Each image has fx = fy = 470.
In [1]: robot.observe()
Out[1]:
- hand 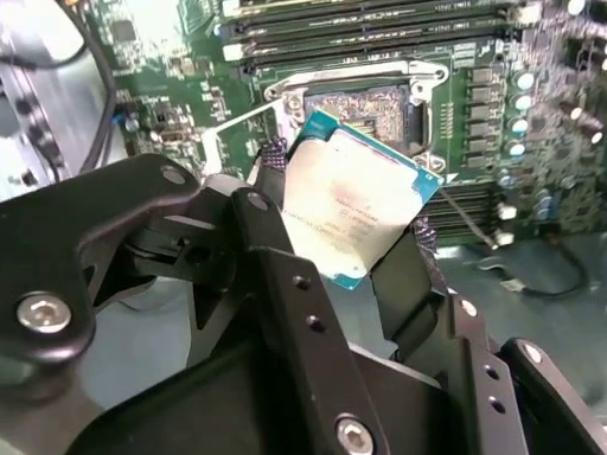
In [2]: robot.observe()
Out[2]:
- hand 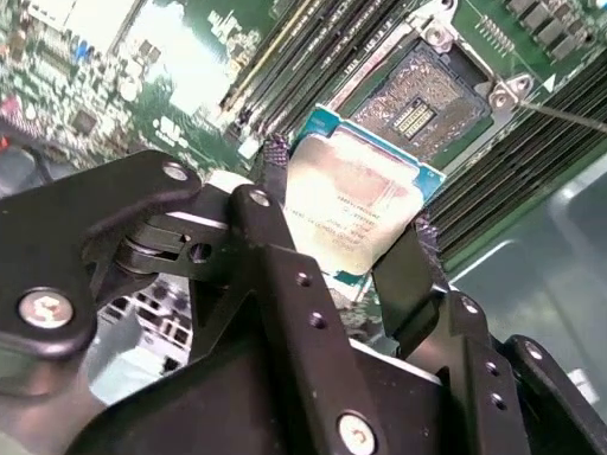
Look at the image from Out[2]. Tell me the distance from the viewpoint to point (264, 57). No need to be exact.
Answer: 0.23 m.
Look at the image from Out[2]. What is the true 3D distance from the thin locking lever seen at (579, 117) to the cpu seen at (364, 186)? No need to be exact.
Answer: 0.16 m.
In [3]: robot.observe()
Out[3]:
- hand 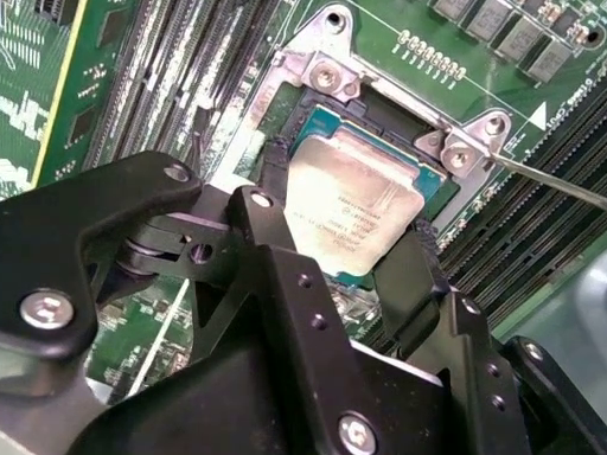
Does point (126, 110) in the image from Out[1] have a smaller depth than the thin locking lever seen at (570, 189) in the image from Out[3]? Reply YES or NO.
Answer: NO.
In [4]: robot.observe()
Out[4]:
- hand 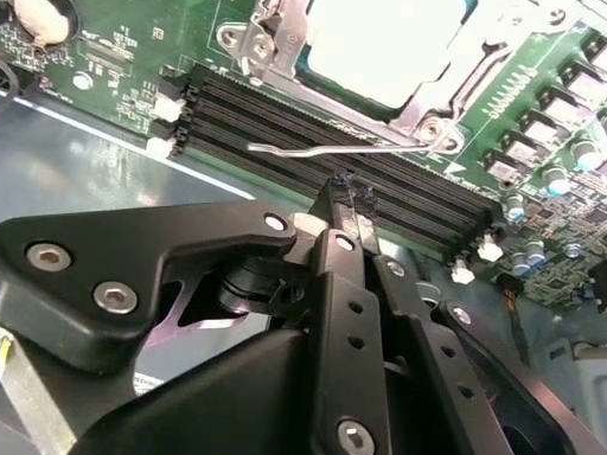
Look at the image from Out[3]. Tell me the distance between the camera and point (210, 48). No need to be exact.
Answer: 0.13 m.
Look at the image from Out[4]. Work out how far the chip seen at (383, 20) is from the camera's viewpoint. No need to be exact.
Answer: 0.15 m.
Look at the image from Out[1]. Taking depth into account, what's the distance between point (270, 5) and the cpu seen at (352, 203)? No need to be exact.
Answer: 0.15 m.
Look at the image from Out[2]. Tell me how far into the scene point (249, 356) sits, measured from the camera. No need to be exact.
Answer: 0.07 m.
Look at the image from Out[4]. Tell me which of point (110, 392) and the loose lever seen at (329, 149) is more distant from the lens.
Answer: The loose lever seen at (329, 149).
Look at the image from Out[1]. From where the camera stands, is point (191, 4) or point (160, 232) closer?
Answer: Point (160, 232).
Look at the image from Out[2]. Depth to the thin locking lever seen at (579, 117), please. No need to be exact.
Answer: 0.23 m.
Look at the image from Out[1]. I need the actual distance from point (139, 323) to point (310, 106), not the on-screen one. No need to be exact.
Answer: 0.18 m.
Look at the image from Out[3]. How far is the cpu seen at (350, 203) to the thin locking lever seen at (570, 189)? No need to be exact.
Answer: 0.06 m.
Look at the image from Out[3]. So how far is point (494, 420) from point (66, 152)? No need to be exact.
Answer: 0.13 m.
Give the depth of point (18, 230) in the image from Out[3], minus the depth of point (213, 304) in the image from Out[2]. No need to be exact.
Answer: -0.04 m.
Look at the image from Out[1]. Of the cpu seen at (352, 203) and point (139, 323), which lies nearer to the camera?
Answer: The cpu seen at (352, 203).
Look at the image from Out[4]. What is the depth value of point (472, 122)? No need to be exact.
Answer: 0.18 m.
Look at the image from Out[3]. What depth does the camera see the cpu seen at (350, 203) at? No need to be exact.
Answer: 0.15 m.
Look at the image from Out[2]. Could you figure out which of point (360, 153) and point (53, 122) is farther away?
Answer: Point (53, 122).
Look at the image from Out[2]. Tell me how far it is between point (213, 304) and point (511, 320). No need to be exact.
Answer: 0.18 m.
